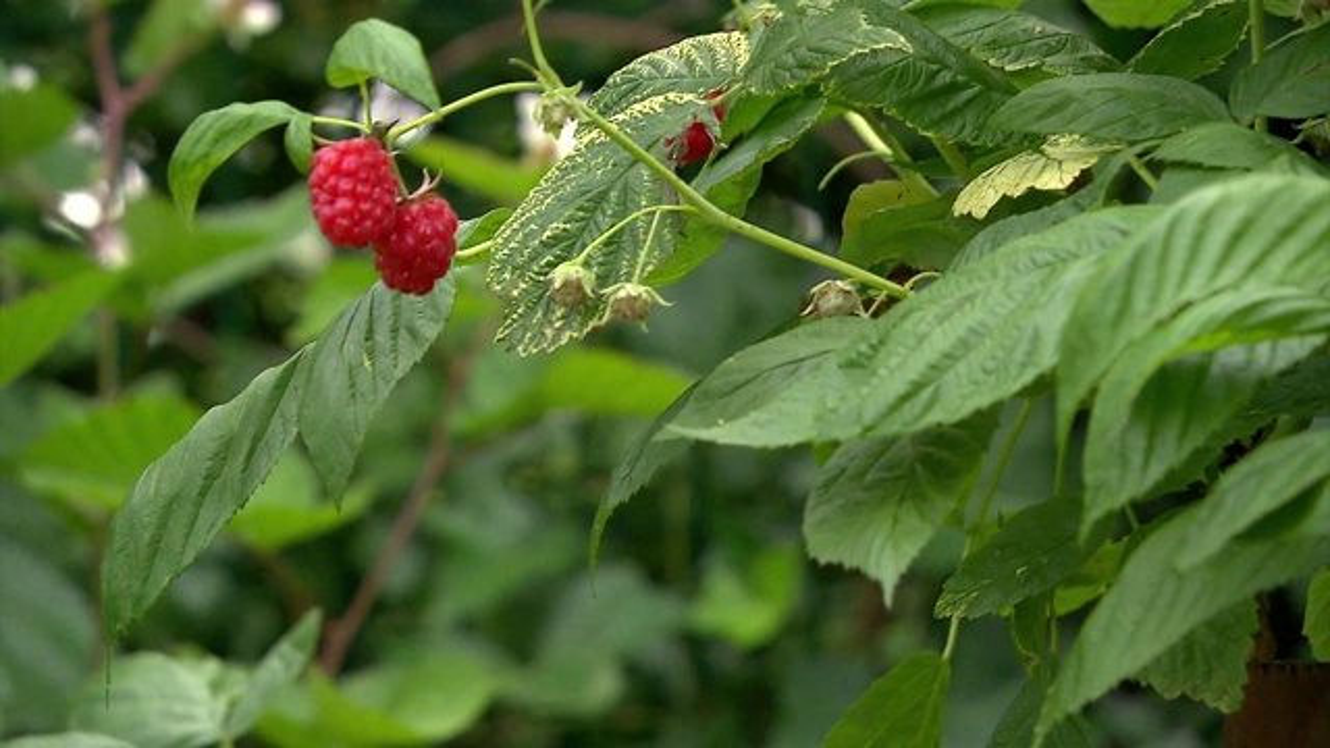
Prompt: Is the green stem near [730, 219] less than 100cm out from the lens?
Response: Yes

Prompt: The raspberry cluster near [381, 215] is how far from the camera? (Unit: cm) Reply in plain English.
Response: About 52cm.

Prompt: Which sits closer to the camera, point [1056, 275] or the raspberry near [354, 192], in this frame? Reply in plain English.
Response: Point [1056, 275] is nearer the lens.

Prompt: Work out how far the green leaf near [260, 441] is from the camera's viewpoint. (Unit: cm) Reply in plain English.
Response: The green leaf near [260, 441] sits about 52cm away.

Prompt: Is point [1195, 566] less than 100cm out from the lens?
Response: Yes

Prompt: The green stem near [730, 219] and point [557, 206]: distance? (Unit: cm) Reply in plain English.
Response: roughly 3cm

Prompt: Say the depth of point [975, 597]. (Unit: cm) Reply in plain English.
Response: It's 50cm away.

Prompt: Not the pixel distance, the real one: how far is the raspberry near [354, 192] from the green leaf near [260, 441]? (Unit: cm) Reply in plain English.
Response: Looks like 5cm.

